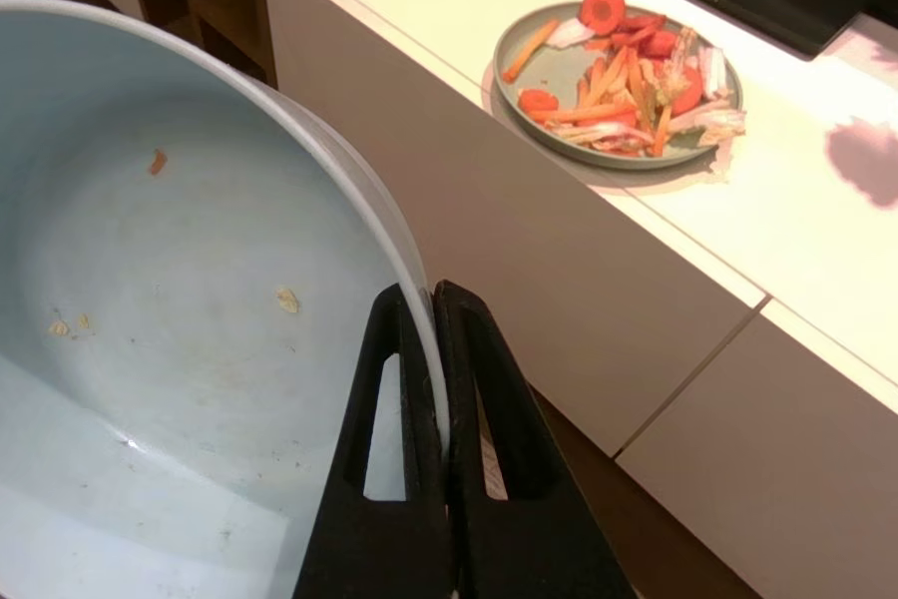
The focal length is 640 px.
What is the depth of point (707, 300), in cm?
45.8
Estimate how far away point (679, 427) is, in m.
0.57
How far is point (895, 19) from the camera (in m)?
0.61
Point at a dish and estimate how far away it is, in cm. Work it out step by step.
Position in the image: (648, 59)
Edge pixels: (505, 33), (727, 139)
Apparent size = √((727 − 505)² + (139 − 33)²) = 246 px
True size ≈ 20.2 cm
Depth = focal length × true size / apparent size = 640 × 20.2 / 246 = 52.6 cm
